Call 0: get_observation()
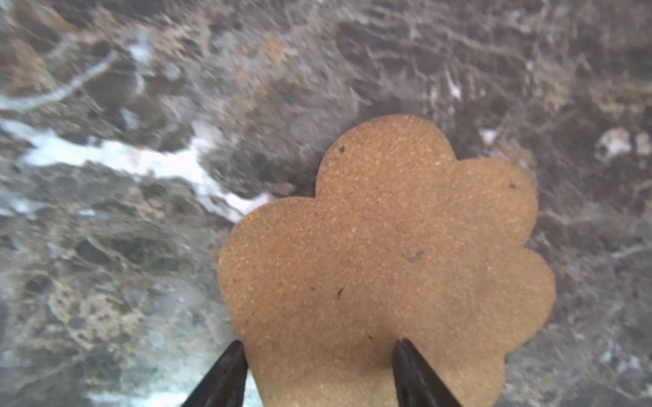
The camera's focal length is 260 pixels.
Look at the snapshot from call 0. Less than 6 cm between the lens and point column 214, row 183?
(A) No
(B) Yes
(A)
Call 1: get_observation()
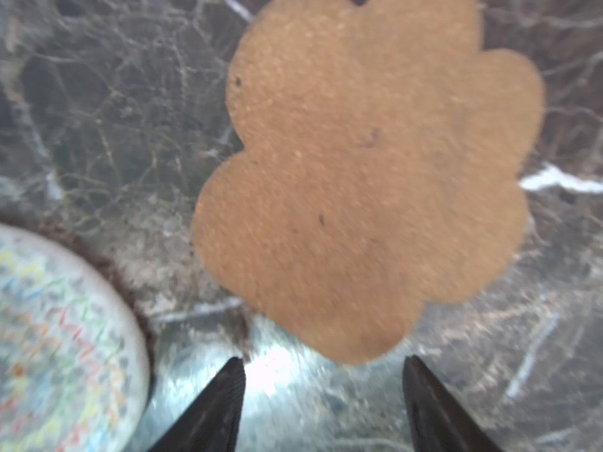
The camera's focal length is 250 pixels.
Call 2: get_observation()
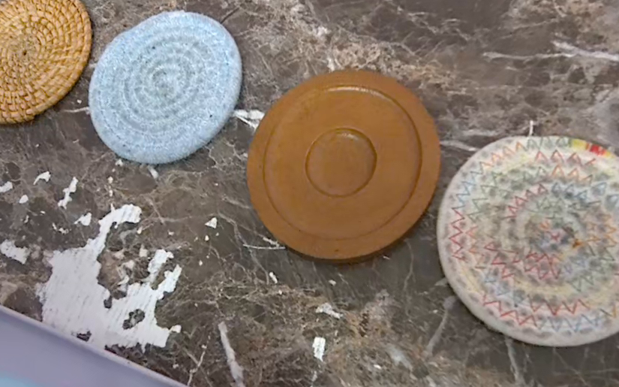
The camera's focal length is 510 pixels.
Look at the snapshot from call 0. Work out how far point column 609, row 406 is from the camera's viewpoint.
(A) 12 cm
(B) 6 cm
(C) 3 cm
(A)
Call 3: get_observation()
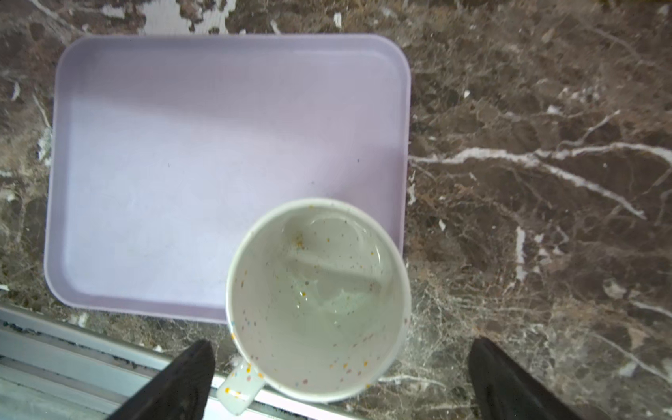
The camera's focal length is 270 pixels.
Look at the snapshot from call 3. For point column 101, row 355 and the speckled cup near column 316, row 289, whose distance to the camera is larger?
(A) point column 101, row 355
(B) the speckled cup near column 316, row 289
(A)
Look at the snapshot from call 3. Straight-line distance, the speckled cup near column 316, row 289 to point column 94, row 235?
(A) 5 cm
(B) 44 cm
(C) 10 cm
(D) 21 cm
(D)
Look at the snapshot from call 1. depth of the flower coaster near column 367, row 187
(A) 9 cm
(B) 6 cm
(A)
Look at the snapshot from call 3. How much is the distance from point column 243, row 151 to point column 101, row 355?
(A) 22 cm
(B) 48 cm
(A)
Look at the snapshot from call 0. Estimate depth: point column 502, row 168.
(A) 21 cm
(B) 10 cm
(B)
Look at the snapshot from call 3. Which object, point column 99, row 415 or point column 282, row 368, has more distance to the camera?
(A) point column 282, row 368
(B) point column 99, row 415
(B)
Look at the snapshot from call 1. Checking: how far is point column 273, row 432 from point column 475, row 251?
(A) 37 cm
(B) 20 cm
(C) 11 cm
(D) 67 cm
(C)
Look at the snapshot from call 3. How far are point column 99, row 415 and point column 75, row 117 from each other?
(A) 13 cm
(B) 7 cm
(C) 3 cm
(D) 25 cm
(D)
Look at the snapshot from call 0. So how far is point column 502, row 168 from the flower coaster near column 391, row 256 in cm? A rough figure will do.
5 cm
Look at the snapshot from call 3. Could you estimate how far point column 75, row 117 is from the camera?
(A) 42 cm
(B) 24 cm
(B)
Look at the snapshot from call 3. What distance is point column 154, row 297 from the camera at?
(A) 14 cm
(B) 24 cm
(B)
